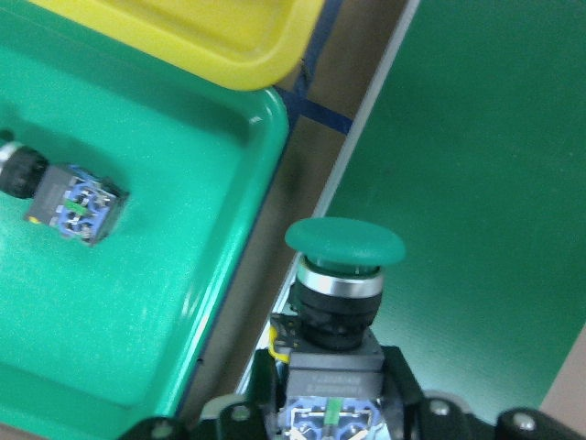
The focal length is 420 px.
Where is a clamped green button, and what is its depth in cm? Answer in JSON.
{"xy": [346, 247], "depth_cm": 13.5}
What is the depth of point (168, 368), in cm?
26.4
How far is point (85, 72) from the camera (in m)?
0.25
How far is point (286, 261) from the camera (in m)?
0.28
